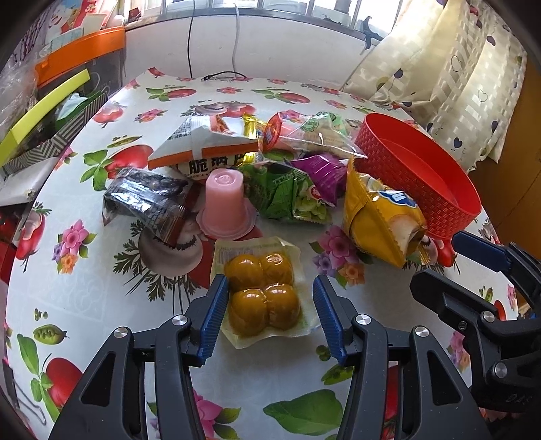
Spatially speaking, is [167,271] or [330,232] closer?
[167,271]

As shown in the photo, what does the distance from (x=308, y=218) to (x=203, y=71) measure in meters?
0.597

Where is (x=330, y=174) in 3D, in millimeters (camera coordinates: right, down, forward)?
(54, -46, 174)

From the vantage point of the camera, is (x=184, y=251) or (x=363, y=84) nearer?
(x=184, y=251)

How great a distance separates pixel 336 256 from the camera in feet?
0.532

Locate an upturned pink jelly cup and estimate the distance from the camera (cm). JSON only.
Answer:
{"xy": [225, 203], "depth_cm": 13.9}

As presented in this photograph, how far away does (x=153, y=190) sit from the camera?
14.9 centimetres

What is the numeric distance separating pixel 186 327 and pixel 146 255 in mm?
91

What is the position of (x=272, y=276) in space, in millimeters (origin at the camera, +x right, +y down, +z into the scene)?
(2, 31, 128)

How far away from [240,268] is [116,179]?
0.130 meters

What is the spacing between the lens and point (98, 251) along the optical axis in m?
0.130

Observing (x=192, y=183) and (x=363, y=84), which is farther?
(x=363, y=84)

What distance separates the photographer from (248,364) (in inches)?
4.23

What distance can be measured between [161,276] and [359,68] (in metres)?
0.706

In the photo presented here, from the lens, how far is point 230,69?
47.9 centimetres

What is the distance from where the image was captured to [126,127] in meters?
0.245

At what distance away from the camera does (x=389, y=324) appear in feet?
0.430

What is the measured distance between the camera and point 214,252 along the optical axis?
5.83 inches
